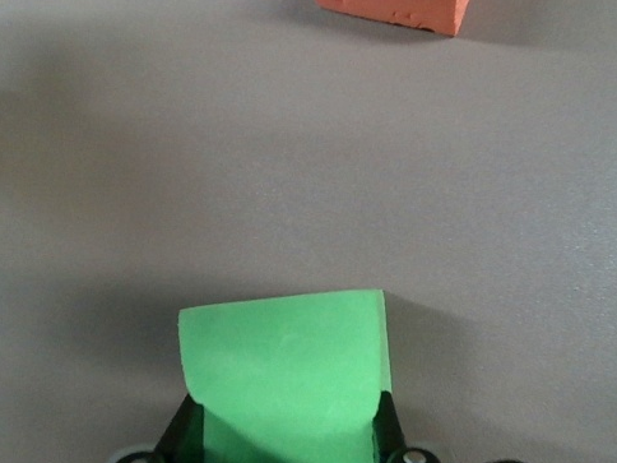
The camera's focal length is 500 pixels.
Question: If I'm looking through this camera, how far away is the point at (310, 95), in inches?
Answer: approx. 8.3 inches

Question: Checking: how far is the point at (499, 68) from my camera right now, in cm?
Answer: approx. 19.0 centimeters

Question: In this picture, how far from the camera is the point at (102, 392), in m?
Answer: approx. 0.226 meters

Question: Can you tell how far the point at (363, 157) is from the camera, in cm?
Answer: approx. 20.2 centimeters

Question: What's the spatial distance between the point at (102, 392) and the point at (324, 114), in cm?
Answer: approx. 16.0 centimeters

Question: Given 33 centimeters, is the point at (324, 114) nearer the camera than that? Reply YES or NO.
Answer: YES

